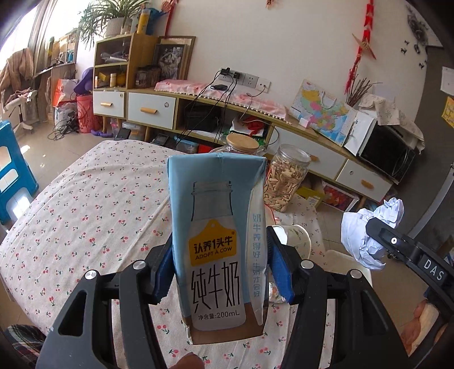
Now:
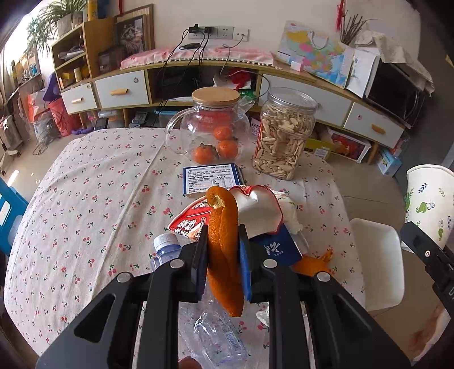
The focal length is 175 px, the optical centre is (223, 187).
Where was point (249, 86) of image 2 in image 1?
[261, 135]
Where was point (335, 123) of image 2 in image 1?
[329, 176]
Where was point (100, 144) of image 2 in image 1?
[137, 152]
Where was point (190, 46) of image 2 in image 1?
[219, 87]
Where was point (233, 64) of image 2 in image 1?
[252, 113]
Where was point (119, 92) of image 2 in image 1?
[148, 111]
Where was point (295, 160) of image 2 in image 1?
[289, 198]
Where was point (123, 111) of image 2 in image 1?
[146, 129]
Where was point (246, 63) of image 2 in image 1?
[263, 113]
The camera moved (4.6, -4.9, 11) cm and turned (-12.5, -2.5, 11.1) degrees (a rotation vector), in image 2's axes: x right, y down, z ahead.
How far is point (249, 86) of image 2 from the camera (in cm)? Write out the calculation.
In image 1: (261, 135)
Lens distortion: too large to triangulate
Estimated depth ≈ 71.8 cm
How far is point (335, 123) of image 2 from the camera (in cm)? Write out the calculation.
In image 1: (329, 176)
Lens distortion: too large to triangulate
Estimated depth ≈ 73.1 cm
